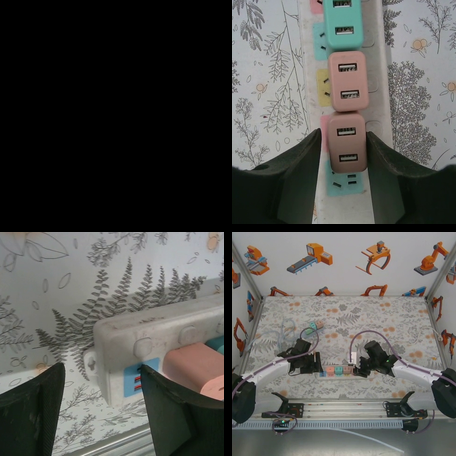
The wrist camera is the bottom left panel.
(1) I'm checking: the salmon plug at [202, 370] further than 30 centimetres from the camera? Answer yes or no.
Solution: no
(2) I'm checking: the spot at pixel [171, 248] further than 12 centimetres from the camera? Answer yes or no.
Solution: yes
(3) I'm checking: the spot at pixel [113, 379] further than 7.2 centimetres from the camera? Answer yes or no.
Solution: yes
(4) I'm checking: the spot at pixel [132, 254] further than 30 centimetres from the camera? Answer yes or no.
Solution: no
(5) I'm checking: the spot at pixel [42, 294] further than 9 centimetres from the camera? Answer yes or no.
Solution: yes
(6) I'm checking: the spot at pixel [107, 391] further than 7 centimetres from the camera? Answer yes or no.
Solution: yes
